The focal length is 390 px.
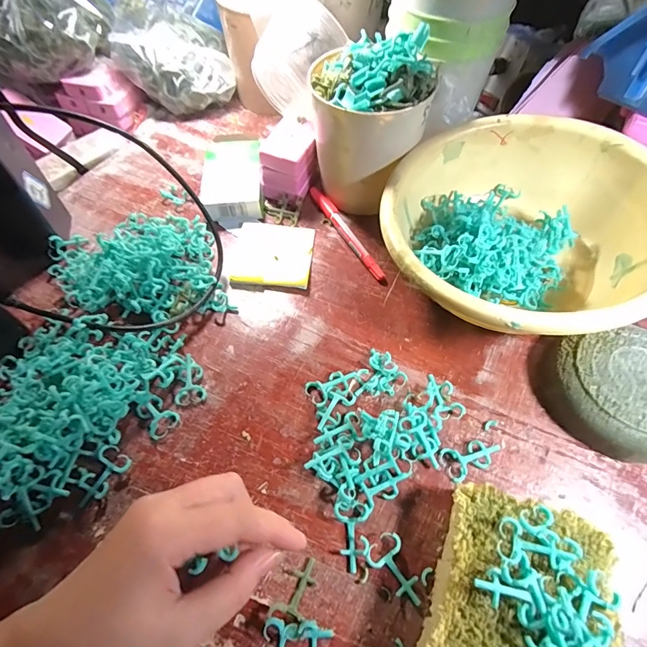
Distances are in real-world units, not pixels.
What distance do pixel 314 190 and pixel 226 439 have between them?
27.9 centimetres

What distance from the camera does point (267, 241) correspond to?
0.405 metres

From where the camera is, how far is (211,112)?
20.53 inches

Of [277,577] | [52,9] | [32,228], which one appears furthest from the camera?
[52,9]

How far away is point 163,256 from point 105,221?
0.388 feet

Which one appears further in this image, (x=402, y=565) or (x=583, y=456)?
(x=583, y=456)

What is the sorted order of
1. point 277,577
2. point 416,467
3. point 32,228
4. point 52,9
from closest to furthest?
point 277,577 → point 416,467 → point 32,228 → point 52,9

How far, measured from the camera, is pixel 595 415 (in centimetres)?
28.1

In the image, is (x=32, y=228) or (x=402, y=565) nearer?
(x=402, y=565)

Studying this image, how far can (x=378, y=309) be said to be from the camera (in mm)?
363

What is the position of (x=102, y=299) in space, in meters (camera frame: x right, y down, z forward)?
(-0.192, -0.021, 0.343)

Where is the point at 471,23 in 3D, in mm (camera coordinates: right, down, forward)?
(129, -262, 344)

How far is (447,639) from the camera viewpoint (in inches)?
8.07

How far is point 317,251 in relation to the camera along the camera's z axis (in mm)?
398

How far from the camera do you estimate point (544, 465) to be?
11.39 inches

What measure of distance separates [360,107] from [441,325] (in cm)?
19.7

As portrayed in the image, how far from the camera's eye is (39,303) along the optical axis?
1.198ft

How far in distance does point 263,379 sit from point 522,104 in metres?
0.363

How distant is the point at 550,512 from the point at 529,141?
328mm

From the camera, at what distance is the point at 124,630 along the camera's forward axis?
0.175 meters

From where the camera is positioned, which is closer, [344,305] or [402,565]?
[402,565]

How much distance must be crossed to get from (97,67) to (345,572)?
594 mm

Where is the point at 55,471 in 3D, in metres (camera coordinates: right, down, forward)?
(-0.184, 0.101, 0.271)
